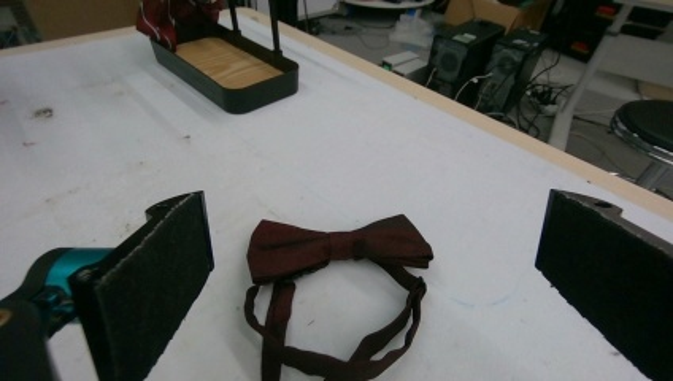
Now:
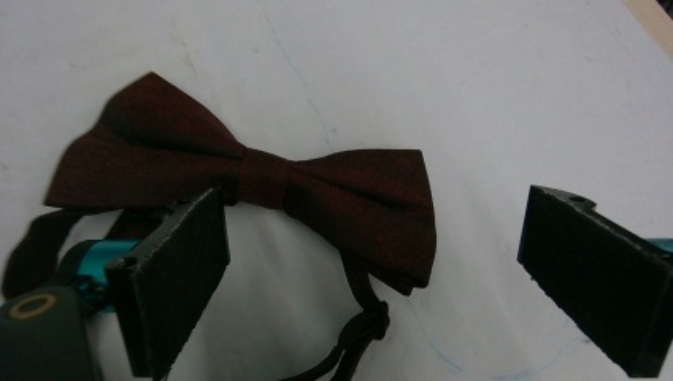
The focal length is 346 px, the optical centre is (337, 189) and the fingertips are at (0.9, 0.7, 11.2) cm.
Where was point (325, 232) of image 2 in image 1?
[377, 256]
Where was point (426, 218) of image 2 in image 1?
[421, 238]
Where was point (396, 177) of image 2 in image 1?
[397, 226]
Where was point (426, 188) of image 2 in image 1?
[414, 228]
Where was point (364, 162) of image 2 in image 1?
[380, 225]
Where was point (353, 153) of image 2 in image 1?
[374, 223]
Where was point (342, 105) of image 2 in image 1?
[355, 209]
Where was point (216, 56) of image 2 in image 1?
[284, 205]
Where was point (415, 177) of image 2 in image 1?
[406, 224]
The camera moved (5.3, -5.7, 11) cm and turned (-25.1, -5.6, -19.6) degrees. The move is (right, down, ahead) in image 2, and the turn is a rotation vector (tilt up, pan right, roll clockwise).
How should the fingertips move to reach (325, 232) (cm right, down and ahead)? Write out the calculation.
Same point in image 1: (377, 256)
Lens distortion: small
Without the rotation = (377, 256) rotated by (25.1, 5.6, 19.6) degrees = (413, 121)
Parallax in y = 121 - 232 = -111 px
Pixels from centre = 121 - 189 = -68 px
Depth = (focal length · move down - pixels from centre · move ahead) / parallax = (346 · (-5.7) - (-68) · 11) / (-111) = (-1972.2 - (-748)) / (-111) = -1224.2 / (-111) = 11.0 cm
Right of the camera = (x - centre x) · depth / focal length = (325 - 337) · 11.0 / 346 = -0.4 cm
Down from the camera = (y - centre y) · depth / focal length = (232 - 189) · 11.0 / 346 = 1.4 cm
Offset = (right, down, depth) - fingertips = (-0.4, 1.4, 11.0) - (0.9, 0.7, 11.2) = (-1.3, 0.7, -0.2) cm
Between the fingers? yes
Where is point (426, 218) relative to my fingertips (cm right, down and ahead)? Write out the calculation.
Same point in image 1: (421, 238)
Lens distortion: small
Without the rotation = (421, 238) rotated by (25.1, 5.6, 19.6) degrees = (464, 119)
Parallax in y = 119 - 218 = -99 px
Pixels from centre = 119 - 189 = -70 px
Depth = (focal length · move down - pixels from centre · move ahead) / parallax = (346 · (-5.7) - (-70) · 11) / (-99) = (-1972.2 - (-770)) / (-99) = -1202.2 / (-99) = 12.1 cm
Right of the camera = (x - centre x) · depth / focal length = (426 - 337) · 12.1 / 346 = 3.1 cm
Down from the camera = (y - centre y) · depth / focal length = (218 - 189) · 12.1 / 346 = 1.0 cm
Offset = (right, down, depth) - fingertips = (3.1, 1.0, 12.1) - (0.9, 0.7, 11.2) = (2.2, 0.3, 0.9) cm
Between the fingers? maybe
